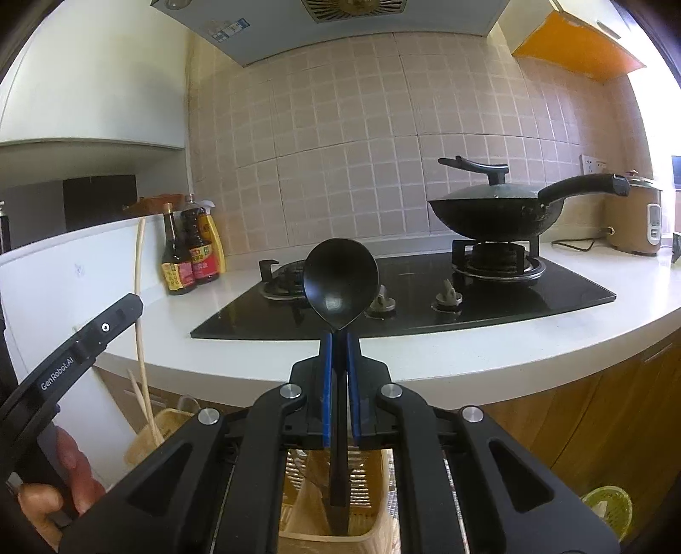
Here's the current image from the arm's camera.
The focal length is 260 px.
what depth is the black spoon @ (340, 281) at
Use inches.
~5.2 in
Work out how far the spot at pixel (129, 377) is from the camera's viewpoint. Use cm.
~33.6 cm
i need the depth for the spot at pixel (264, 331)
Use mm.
~377 mm
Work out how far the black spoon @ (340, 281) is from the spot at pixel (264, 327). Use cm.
~29.3 cm
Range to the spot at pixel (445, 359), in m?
~0.252 m
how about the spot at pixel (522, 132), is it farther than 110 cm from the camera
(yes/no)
no
